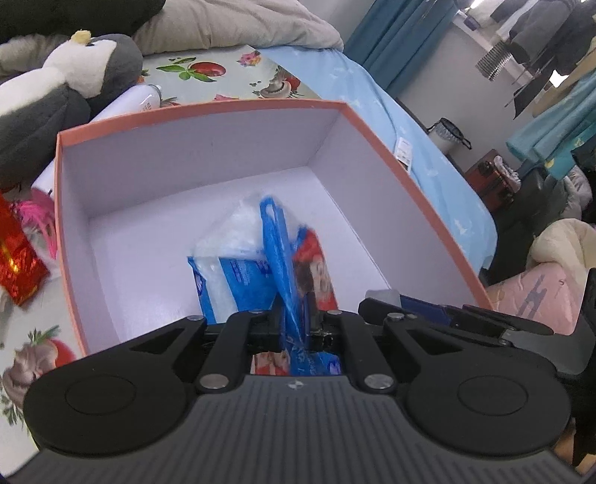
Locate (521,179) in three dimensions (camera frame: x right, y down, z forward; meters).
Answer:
(1.422, -0.345, 1.320)

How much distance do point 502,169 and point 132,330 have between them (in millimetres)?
1712

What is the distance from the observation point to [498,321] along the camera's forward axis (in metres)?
0.164

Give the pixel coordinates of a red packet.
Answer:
(17, 261)

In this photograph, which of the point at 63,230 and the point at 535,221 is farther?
the point at 535,221

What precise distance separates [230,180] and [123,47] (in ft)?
0.793

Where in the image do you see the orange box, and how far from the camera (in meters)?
[194,108], 0.206 meters

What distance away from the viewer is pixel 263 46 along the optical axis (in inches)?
21.39

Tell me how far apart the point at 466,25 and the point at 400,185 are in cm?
153.6

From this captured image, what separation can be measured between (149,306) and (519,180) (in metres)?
1.829

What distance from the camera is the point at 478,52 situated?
4.451 feet

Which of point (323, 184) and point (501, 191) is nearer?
point (323, 184)

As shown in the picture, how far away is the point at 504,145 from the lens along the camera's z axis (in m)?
1.544

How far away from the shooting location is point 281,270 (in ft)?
0.459

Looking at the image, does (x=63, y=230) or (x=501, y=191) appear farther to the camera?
(x=501, y=191)

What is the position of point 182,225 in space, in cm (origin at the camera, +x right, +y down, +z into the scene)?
(-11.9, -0.9, 27.2)

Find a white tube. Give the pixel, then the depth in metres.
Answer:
(130, 104), 0.264 metres

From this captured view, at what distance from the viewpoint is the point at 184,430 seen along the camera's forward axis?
4.1 cm

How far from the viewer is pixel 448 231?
248 millimetres

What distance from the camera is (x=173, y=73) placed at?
15.42 inches
